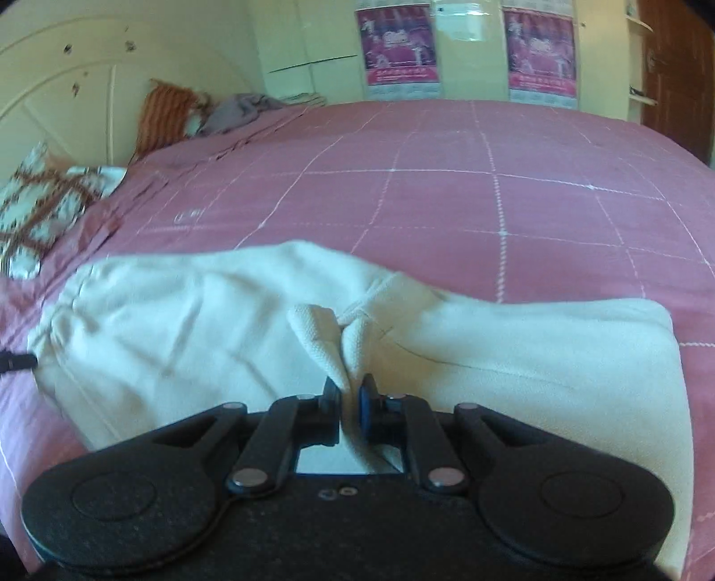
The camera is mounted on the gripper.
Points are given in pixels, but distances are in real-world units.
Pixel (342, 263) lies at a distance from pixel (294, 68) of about 184 centimeters.
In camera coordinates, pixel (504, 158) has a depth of 50 centimeters.
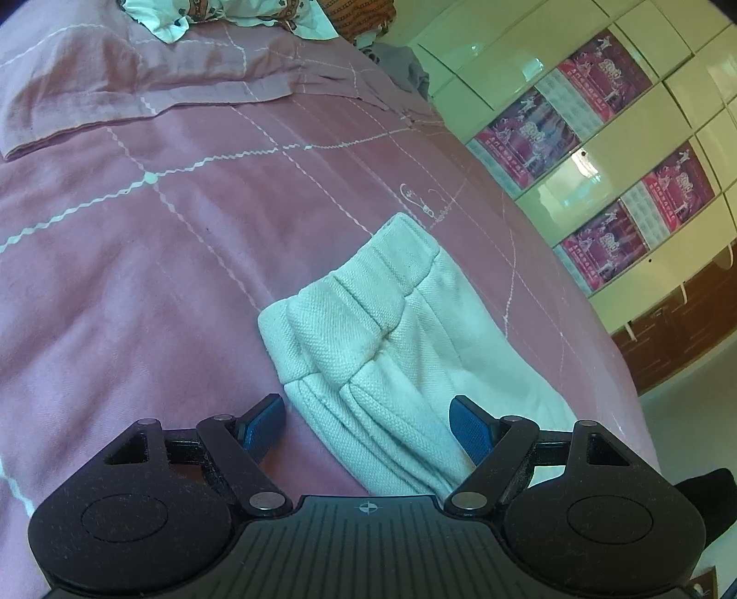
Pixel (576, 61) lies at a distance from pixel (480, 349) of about 189 centimeters.
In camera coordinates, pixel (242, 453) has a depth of 8 centimeters.
